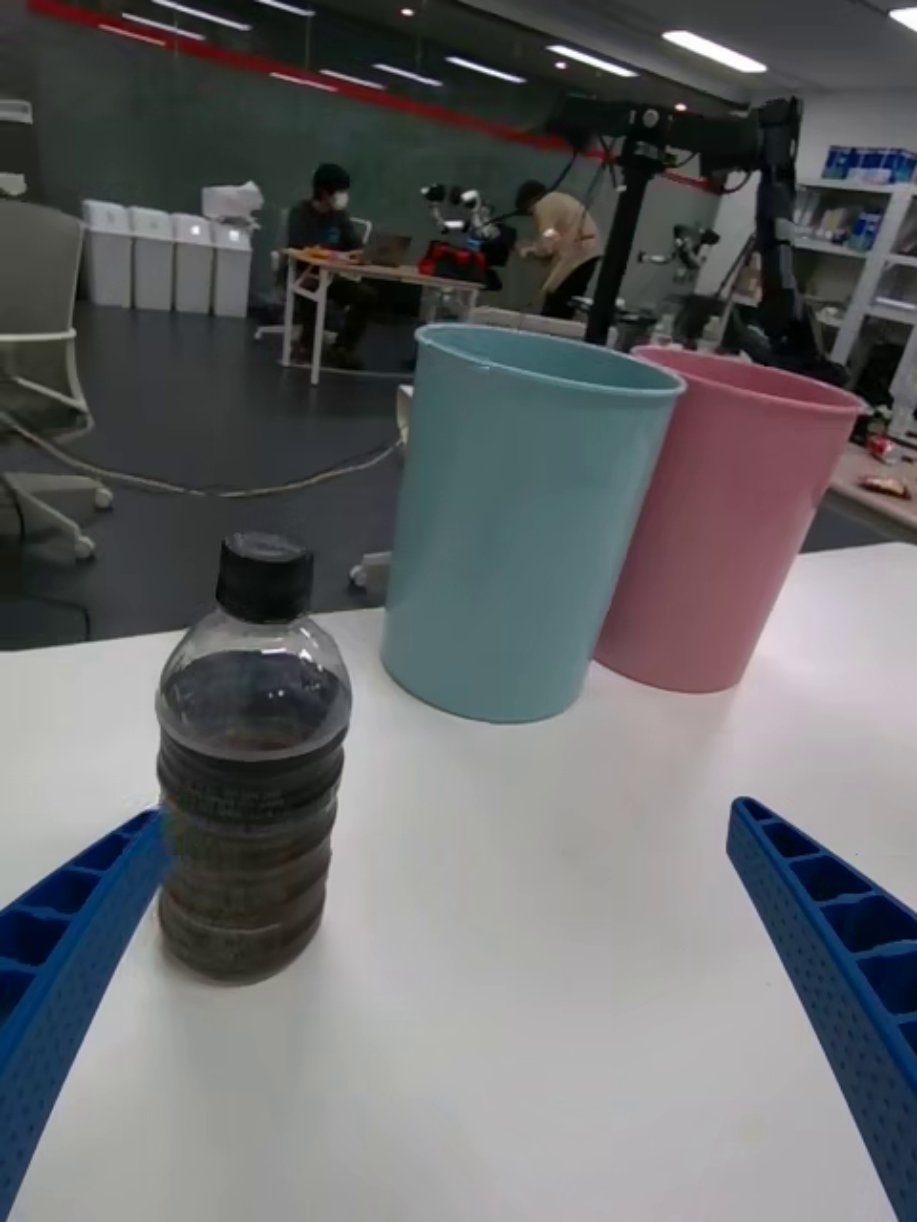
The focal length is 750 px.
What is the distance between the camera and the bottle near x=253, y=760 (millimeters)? 246 millimeters
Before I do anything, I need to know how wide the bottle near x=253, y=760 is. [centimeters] 6.5 centimeters
